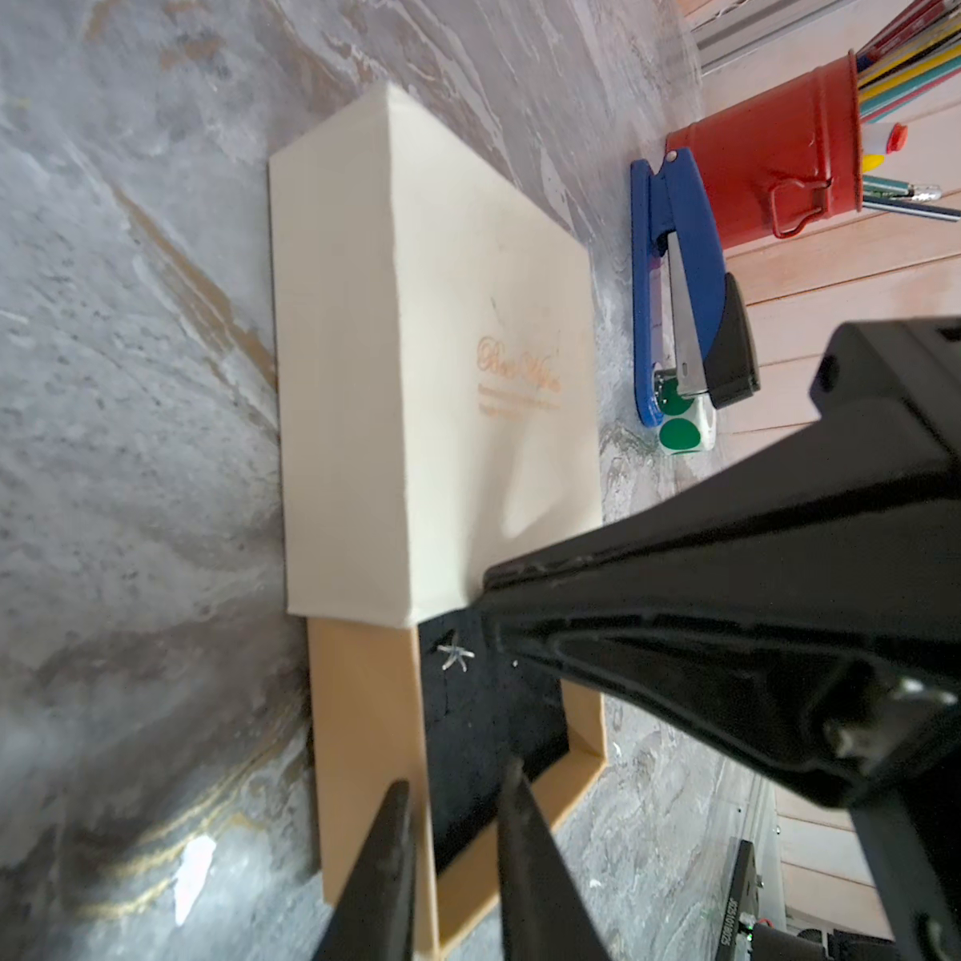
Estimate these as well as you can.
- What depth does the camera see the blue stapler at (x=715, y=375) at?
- Approx. 11.6 in
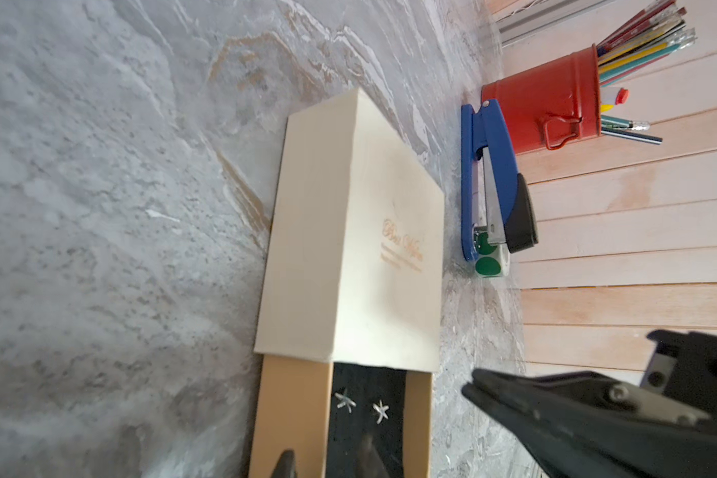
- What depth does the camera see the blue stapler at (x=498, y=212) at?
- Approx. 12.9 in
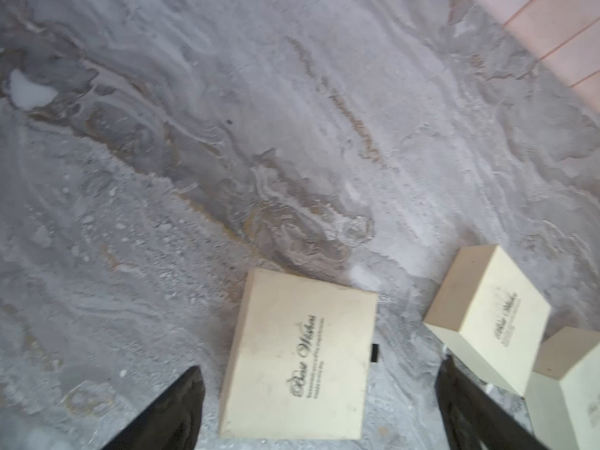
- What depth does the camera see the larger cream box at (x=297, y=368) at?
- Approx. 5.3 in
